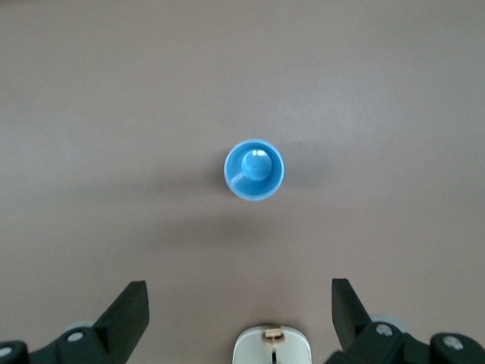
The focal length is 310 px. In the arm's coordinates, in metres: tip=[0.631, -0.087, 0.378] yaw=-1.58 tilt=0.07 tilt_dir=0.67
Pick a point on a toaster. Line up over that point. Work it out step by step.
Toaster: pixel (272, 347)
Going straight down, the gripper lands at: (262, 192)
Offset right in the picture ≈ 0.016 m
Offset up in the picture ≈ -0.242 m
Picture right, in the arm's axes = (cos(yaw), sin(yaw)) = (cos(-1.58), sin(-1.58)) = (-0.009, -1.000)
Picture up, in the arm's axes = (-sin(yaw), cos(yaw)) = (1.000, -0.009)
Move = offset right × picture right + offset up × picture up = 0.016 × (-0.009, -1.000) + (-0.242) × (1.000, -0.009) = (-0.242, -0.014) m
New position = tip + move = (0.631, -0.087) + (-0.242, -0.014) = (0.389, -0.101) m
Distance to move = √((-0.242)² + (-0.014)²) = 0.242 m
Lined up before moving (within 0.02 m)? 0.242 ≥ 0.02, so no
